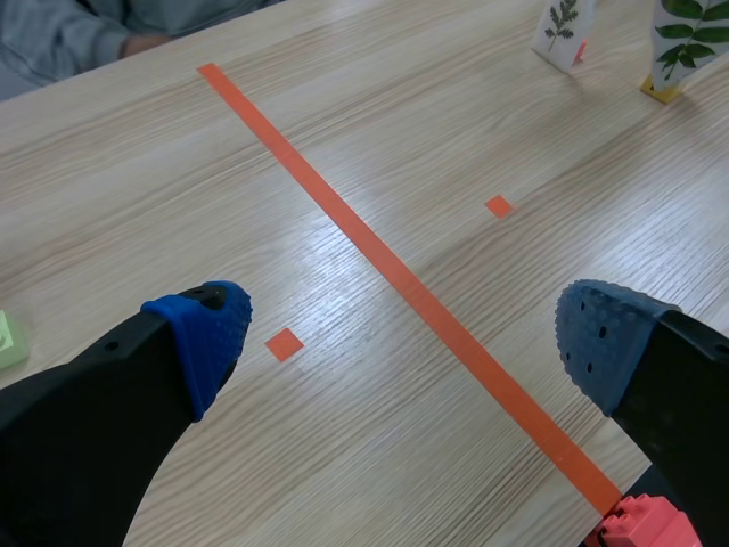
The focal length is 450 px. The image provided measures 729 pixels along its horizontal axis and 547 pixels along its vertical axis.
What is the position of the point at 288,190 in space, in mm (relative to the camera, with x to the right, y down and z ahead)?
(-70, -81, 393)

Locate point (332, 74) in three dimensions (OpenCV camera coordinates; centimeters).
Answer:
(-3.9, -22.6, 48.1)

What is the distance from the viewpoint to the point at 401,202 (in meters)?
0.390

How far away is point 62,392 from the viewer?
6.6 centimetres

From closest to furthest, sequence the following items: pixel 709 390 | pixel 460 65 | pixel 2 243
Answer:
1. pixel 709 390
2. pixel 2 243
3. pixel 460 65

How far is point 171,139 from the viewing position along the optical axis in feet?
1.390

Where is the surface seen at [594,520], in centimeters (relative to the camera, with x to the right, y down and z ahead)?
(13.5, 14.2, 26.5)

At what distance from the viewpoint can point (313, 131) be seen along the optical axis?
43.3 centimetres

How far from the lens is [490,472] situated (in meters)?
0.278

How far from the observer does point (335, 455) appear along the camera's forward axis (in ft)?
0.922

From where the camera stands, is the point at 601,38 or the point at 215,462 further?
the point at 601,38

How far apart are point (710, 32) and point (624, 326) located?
0.468 metres

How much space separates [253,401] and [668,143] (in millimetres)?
454

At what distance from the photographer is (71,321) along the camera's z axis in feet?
1.062

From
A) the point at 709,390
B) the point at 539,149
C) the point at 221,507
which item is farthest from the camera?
the point at 539,149

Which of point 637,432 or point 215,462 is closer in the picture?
point 637,432

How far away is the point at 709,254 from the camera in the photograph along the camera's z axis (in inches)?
14.49

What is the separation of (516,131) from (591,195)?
9.9 centimetres

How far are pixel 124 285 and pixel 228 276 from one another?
7.9 cm

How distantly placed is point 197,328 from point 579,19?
514 millimetres

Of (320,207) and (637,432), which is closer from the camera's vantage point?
(637,432)

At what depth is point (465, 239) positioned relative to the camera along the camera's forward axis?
370 millimetres
